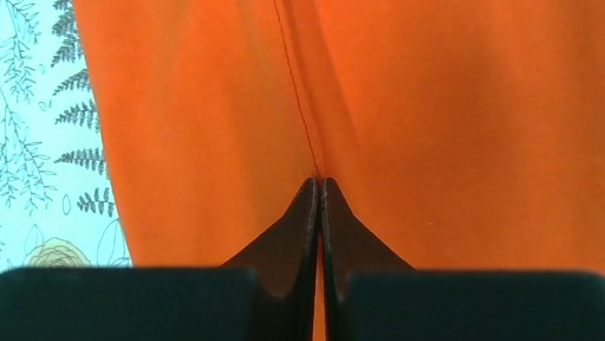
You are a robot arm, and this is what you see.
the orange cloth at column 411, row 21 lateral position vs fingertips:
Right: 3.2 centimeters.
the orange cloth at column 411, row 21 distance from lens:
16.1 centimeters.
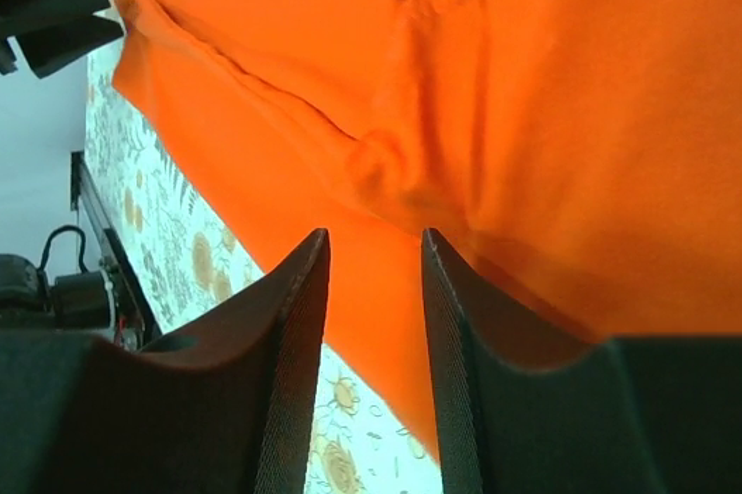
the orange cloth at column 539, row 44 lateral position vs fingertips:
Right: 4.2 centimeters.
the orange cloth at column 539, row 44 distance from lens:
14.0 centimeters.
